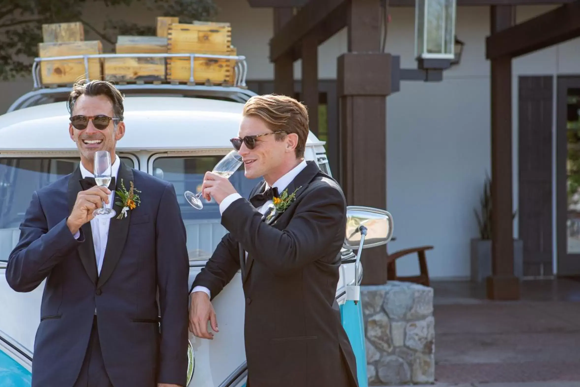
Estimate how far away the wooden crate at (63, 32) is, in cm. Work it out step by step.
Edges: (42, 33), (83, 31)
Real span ≈ 25.8 cm
Span in pixels = √((83 - 42)² + (33 - 31)²) = 41 px
Focal length ≈ 860 px
Distance = focal length · real span / span in pixels = 860 · 25.8 / 41 = 541.2 cm
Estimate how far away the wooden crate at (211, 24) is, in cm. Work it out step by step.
Edges: (192, 21), (230, 26)
Real span ≈ 22.1 cm
Span in pixels = √((230 - 192)² + (26 - 21)²) = 38 px
Distance = focal length · real span / span in pixels = 860 · 22.1 / 38 = 500.2 cm
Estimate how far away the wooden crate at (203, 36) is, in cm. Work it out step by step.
Edges: (167, 38), (231, 38)
Real span ≈ 36.0 cm
Span in pixels = 231 - 167 = 64 px
Distance = focal length · real span / span in pixels = 860 · 36.0 / 64 = 483.8 cm
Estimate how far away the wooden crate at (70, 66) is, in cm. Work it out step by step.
Edges: (40, 63), (100, 63)
Real span ≈ 33.7 cm
Span in pixels = 100 - 40 = 60 px
Distance = focal length · real span / span in pixels = 860 · 33.7 / 60 = 483.0 cm
